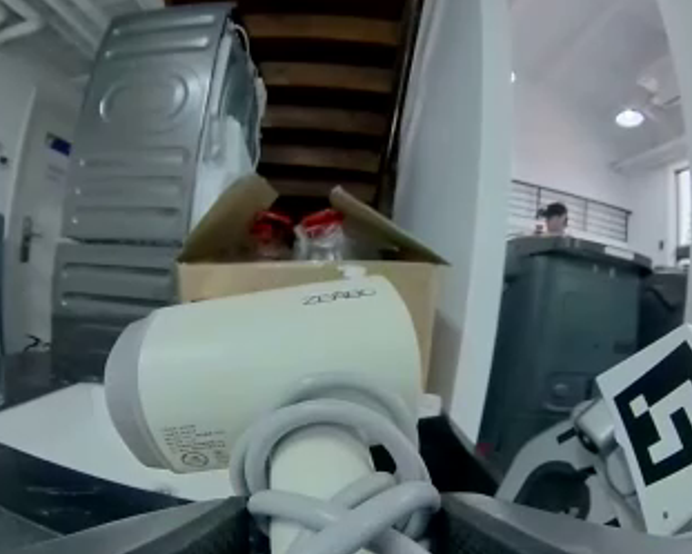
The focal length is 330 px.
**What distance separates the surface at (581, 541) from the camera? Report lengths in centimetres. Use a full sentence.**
Along the camera's viewing axis, the surface at (581, 541) is 5.6 centimetres out.

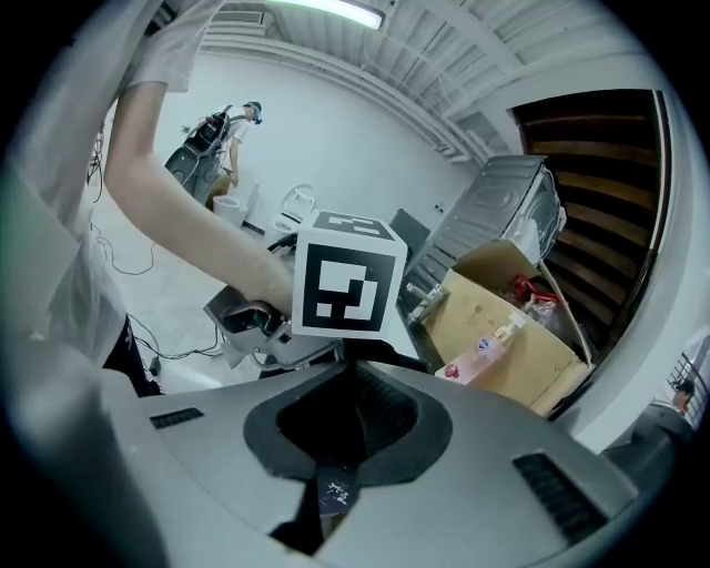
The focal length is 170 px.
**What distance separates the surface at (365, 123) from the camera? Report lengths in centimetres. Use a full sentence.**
Along the camera's viewing axis, the surface at (365, 123) is 183.5 centimetres out.

